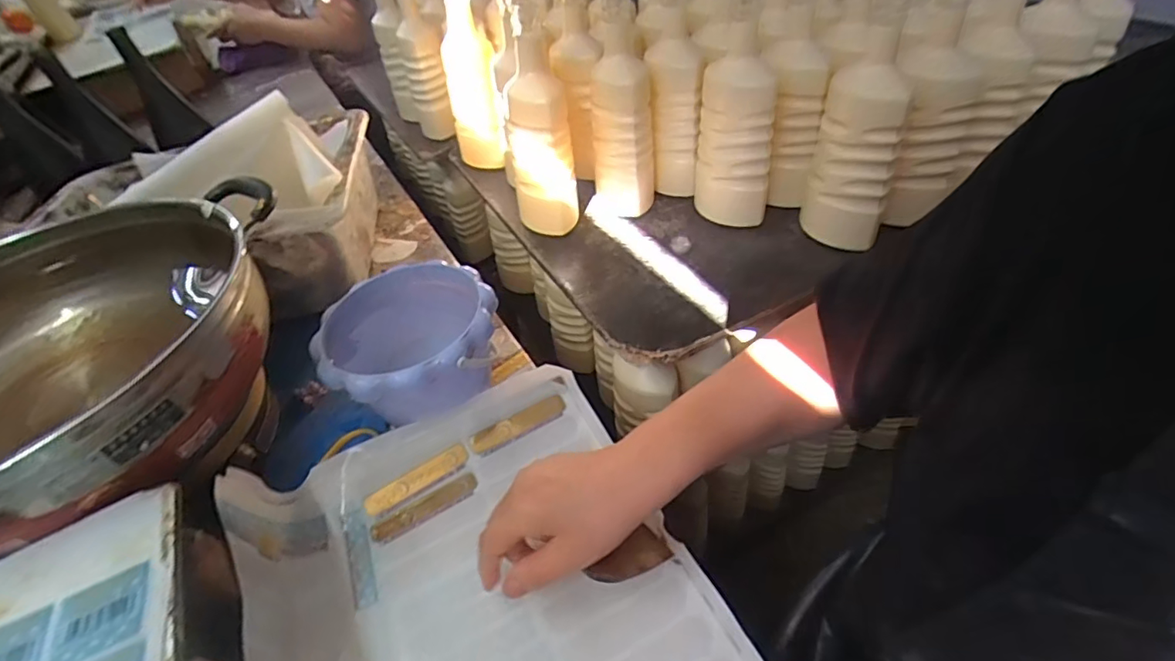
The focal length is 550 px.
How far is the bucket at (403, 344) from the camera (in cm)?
52.0
